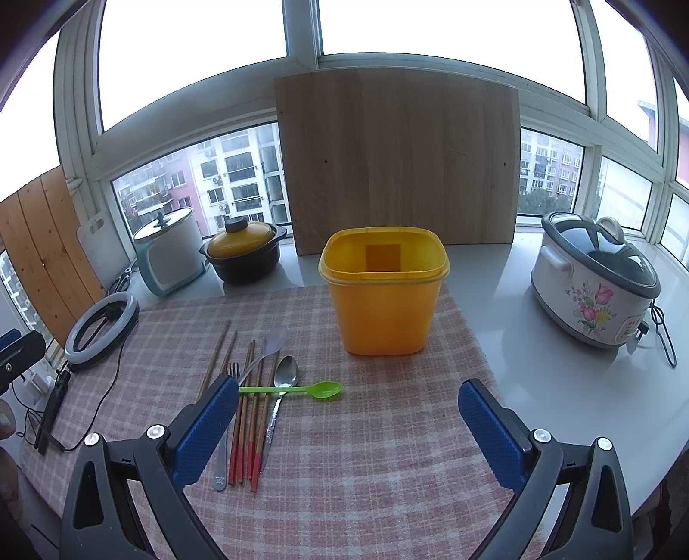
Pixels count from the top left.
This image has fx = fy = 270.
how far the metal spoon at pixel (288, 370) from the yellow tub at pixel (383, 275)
18.2 centimeters

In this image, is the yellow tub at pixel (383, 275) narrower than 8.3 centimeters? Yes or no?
no

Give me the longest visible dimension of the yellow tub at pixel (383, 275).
17.2 centimeters

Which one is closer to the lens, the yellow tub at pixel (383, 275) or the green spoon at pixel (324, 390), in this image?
the yellow tub

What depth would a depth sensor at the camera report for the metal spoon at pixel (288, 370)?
34.0 centimeters

